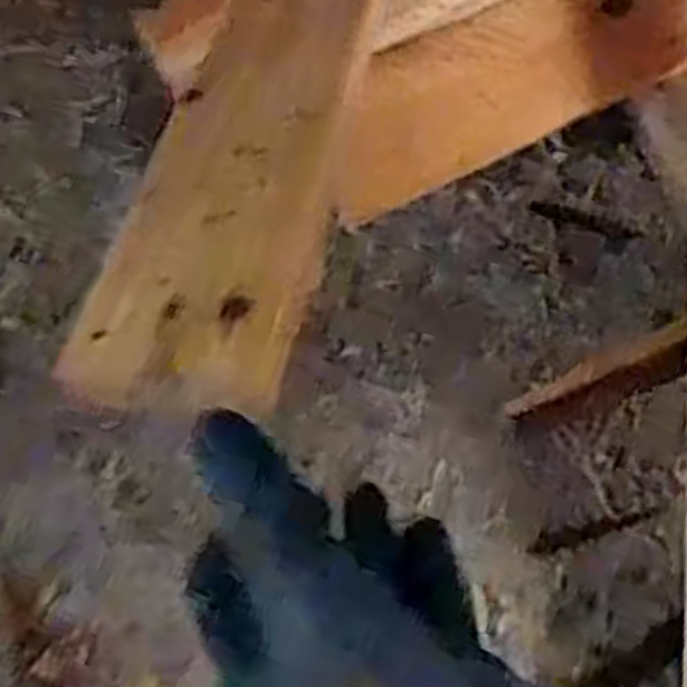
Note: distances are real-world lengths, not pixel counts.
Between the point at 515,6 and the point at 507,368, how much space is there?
19.5cm

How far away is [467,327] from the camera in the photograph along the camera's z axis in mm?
621

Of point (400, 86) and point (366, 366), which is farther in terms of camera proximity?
point (366, 366)

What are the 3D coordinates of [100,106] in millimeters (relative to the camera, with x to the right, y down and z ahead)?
(-141, -138, 632)

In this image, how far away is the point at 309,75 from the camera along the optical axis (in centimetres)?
53.5

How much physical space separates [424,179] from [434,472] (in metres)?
0.157

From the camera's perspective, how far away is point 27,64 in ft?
2.094

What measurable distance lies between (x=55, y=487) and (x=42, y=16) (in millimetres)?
279

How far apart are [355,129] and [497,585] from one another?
24.6 centimetres

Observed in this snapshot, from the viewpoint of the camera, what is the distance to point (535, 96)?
576mm

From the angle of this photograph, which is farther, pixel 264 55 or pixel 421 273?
pixel 421 273

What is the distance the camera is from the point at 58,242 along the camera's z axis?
612 millimetres

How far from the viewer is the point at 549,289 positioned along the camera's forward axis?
62.8 centimetres

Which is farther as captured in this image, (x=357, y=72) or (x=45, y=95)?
(x=45, y=95)

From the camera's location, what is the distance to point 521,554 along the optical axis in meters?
0.593

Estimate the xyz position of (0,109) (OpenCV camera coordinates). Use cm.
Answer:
(-20.0, -13.6, 63.2)

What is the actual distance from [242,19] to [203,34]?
0.023m

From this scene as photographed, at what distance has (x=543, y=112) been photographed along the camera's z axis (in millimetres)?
577

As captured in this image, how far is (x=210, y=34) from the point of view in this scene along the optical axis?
52.2 centimetres

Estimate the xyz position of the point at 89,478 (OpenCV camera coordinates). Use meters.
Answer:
(-0.133, 0.070, 0.581)

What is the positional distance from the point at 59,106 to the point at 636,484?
388 millimetres
